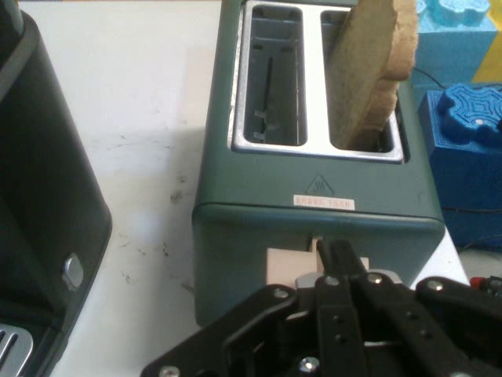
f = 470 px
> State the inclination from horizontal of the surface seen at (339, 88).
77 degrees.
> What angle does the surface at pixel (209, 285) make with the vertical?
2 degrees.
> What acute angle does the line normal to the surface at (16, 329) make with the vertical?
1 degree.
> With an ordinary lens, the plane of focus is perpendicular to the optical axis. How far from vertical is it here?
51 degrees.
